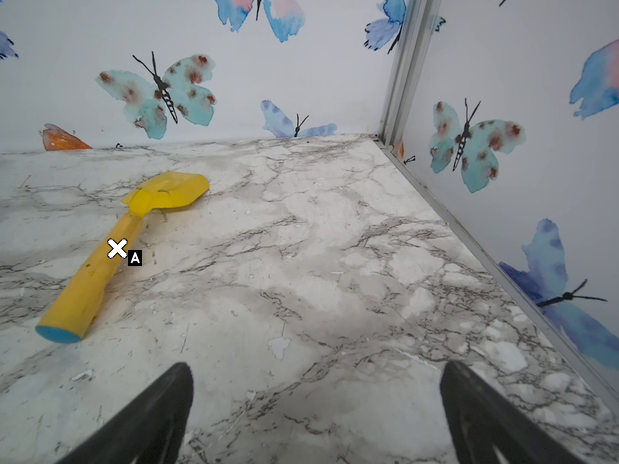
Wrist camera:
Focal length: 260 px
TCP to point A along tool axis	12 centimeters
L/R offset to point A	left by 16 centimeters
